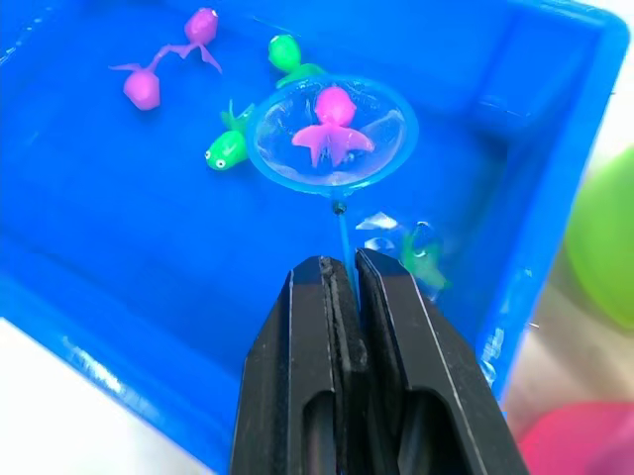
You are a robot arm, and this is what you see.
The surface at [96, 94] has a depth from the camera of 231 millimeters.
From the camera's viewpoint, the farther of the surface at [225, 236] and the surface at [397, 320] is the surface at [225, 236].
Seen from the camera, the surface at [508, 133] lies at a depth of 196 millimeters.
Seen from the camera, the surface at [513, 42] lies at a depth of 170 millimeters.
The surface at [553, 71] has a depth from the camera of 168 millimeters.
